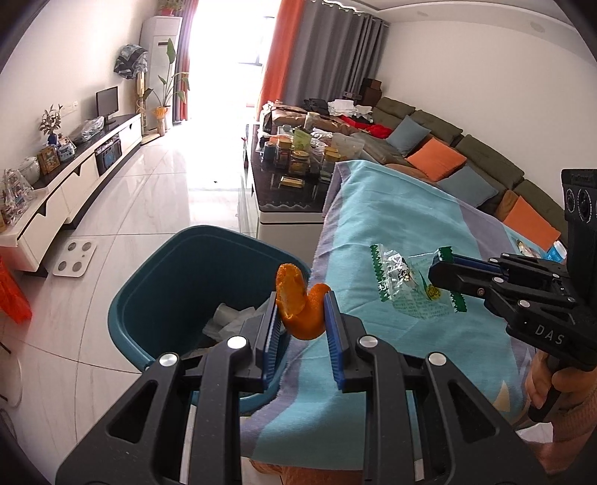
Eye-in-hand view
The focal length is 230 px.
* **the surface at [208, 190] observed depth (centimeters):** 154.7
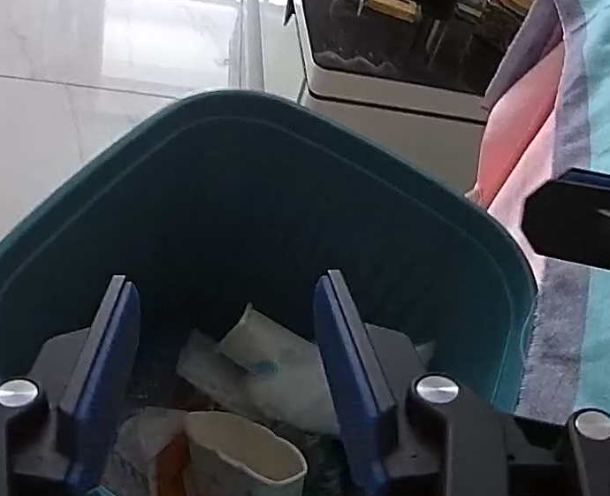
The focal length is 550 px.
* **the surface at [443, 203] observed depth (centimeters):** 24.3
